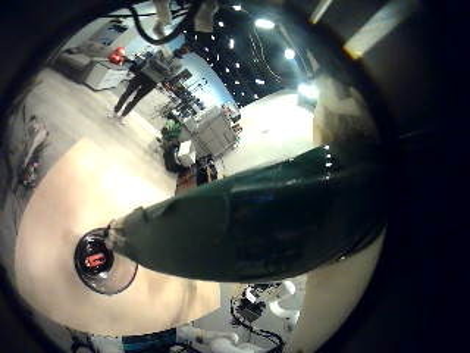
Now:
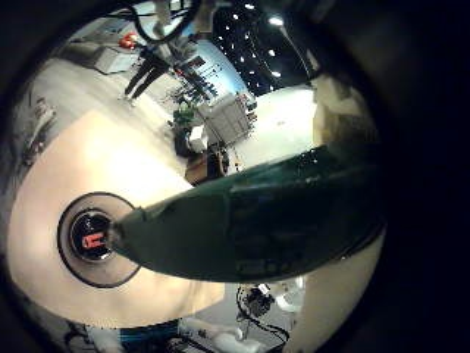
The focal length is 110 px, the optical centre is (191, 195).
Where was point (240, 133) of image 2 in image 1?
[226, 145]
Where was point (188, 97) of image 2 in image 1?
[176, 112]
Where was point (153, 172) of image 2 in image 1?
[142, 194]
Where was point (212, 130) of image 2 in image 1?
[199, 144]
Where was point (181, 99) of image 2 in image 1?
[169, 114]
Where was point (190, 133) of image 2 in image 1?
[178, 148]
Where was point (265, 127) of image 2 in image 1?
[250, 137]
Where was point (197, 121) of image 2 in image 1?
[185, 136]
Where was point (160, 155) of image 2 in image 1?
[151, 171]
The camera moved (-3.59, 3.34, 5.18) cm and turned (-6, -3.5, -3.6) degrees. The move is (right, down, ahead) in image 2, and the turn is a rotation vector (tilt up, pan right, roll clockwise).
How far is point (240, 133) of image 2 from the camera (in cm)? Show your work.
Same point in image 1: (226, 145)
Lens distortion: too large to triangulate
Estimated depth ≈ 190.6 cm
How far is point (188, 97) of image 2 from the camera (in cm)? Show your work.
Same point in image 1: (176, 112)
Lens distortion: too large to triangulate
Estimated depth ≈ 261.5 cm
